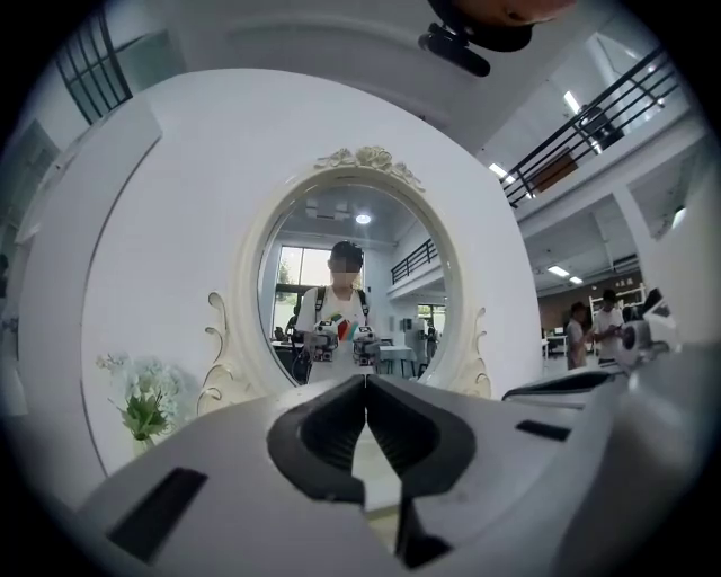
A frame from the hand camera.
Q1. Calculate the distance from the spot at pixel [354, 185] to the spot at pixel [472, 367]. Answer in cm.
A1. 56.9 centimeters

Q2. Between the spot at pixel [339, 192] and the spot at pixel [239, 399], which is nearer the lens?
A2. The spot at pixel [239, 399]

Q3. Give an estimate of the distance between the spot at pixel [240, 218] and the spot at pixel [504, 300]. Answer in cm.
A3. 75.0 centimeters

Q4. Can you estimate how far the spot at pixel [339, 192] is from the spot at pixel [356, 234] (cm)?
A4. 13.4 centimeters

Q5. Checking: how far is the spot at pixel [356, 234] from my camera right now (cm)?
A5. 40.5 centimeters

